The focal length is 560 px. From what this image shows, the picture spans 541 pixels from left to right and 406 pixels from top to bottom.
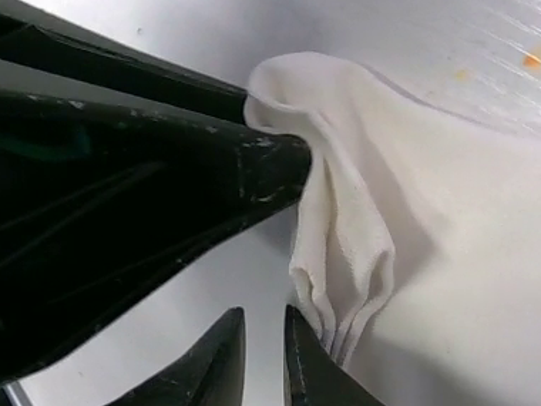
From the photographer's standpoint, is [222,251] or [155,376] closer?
[155,376]

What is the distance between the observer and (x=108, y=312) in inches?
4.52

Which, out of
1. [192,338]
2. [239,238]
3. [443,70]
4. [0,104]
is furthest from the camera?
[192,338]

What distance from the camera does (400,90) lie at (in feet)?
0.39

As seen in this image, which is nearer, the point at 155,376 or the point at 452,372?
the point at 155,376

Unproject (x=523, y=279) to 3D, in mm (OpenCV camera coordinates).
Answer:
(49, 15, 106)

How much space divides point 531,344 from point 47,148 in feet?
0.32

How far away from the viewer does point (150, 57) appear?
0.13 metres

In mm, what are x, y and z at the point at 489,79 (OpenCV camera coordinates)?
(41, -23, 105)

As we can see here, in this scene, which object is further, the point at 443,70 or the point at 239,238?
the point at 239,238

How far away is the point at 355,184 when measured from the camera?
0.399 ft

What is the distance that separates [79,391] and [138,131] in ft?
0.74

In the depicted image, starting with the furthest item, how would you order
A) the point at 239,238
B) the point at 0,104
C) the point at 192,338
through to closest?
the point at 192,338 > the point at 239,238 > the point at 0,104

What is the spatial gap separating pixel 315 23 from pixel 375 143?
0.03m

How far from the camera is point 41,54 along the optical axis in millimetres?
114

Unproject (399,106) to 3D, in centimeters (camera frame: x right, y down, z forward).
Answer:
(2.7, -2.0, 11.9)

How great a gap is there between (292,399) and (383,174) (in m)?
0.06

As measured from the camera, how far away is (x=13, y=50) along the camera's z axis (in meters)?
0.11

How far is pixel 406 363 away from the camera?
12.9 cm

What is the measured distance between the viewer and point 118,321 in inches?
9.23

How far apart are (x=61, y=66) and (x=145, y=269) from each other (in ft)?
0.15

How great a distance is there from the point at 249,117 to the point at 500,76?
0.175 feet

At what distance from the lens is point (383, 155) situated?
12.3cm
